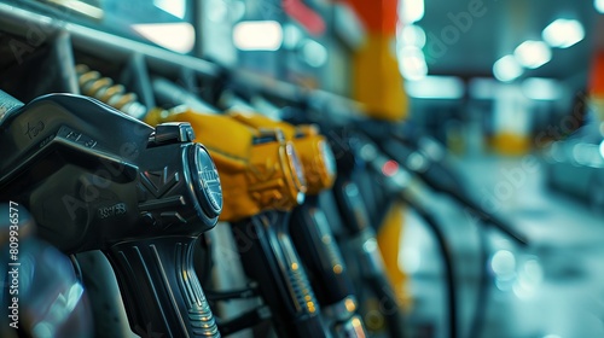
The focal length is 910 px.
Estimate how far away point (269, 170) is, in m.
0.75
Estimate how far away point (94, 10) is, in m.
0.88
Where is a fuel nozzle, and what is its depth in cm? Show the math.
Position in the image: (305, 146)
Edge pixels: (230, 112), (335, 176)
Apparent size = sqrt((335 - 230)^2 + (176 - 112)^2) = 123 px
Real size: about 11.8 cm
Depth = focal length * real size / apparent size = 910 * 11.8 / 123 = 87.3 cm
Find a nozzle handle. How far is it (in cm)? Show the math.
Position in the image: (320, 255)
Edge pixels: (301, 205), (350, 315)
Apparent size = sqrt((350 - 301)^2 + (315 - 205)^2) = 120 px
Real size: about 11.9 cm
Depth = focal length * real size / apparent size = 910 * 11.9 / 120 = 90.2 cm
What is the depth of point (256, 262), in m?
0.80
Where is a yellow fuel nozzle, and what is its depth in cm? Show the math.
Position in the image: (245, 163)
Edge pixels: (157, 110), (300, 203)
Apparent size = sqrt((300 - 157)^2 + (203 - 110)^2) = 171 px
Real size: about 14.0 cm
Depth = focal length * real size / apparent size = 910 * 14.0 / 171 = 74.5 cm
